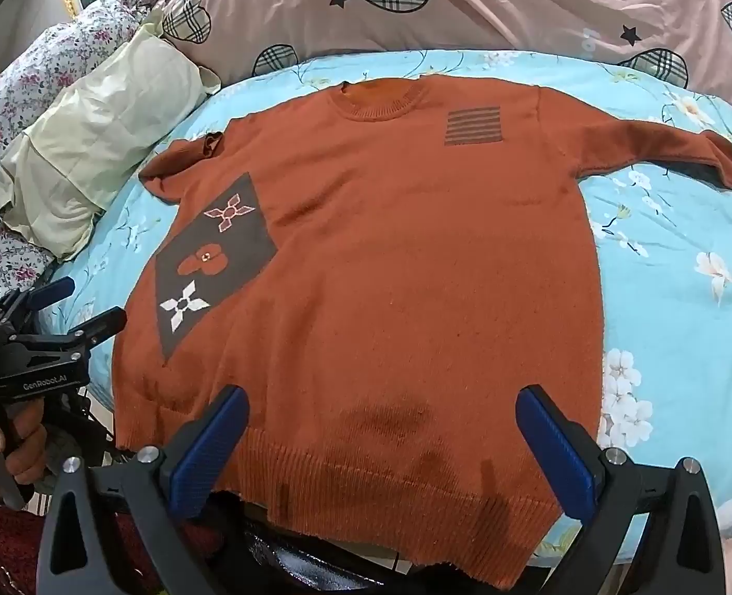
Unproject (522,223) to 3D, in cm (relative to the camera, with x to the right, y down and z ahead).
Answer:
(12.1, -5.8, 22.4)

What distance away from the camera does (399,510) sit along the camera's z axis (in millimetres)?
145

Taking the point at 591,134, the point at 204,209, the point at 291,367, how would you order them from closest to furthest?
the point at 291,367 < the point at 591,134 < the point at 204,209

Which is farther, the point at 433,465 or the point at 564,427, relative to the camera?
the point at 433,465

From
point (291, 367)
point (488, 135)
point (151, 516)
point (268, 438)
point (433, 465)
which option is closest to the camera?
point (151, 516)

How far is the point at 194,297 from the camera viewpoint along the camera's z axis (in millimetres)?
284

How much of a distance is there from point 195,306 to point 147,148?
1.856 ft

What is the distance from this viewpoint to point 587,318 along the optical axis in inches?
6.52

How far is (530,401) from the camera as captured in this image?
0.10 metres

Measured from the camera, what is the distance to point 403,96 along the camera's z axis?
0.40 metres

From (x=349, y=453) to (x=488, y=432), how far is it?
7.6 centimetres

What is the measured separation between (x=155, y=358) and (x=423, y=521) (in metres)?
0.27

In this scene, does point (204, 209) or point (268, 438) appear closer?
point (268, 438)

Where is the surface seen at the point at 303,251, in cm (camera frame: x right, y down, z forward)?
(-5.3, -3.9, 26.6)

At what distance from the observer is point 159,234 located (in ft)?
1.24

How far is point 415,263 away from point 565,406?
0.14 metres

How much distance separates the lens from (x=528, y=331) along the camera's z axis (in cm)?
17.2

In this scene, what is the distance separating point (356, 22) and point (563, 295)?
2.042 feet

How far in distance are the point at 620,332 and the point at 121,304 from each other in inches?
19.57

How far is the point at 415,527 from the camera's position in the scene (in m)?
0.14

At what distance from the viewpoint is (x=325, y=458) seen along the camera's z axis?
165mm

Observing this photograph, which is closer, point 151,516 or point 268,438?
point 151,516

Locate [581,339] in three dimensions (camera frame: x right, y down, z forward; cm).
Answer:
(12.9, 2.6, 16.0)
